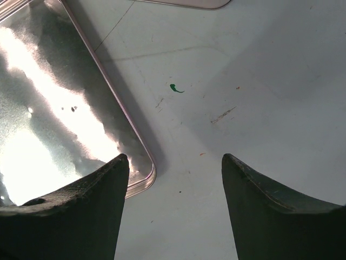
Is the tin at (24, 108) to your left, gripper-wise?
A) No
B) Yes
B

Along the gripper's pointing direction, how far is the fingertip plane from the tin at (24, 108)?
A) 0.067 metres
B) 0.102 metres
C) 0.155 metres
A

